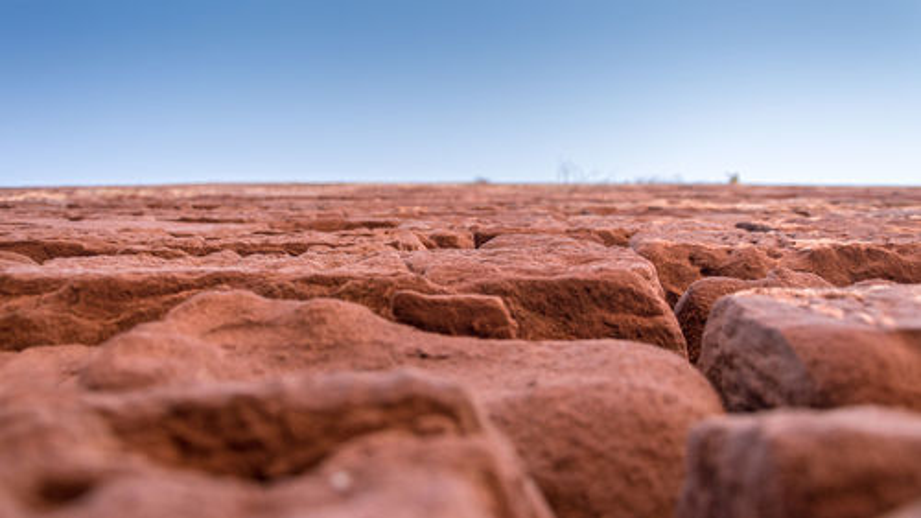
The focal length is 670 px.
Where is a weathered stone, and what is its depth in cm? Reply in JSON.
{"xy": [726, 286], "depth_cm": 61.7}
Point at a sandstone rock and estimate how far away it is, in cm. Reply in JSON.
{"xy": [562, 286], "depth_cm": 56.9}
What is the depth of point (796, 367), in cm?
39.9
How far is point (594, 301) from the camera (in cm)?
56.7
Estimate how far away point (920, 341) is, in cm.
41.2
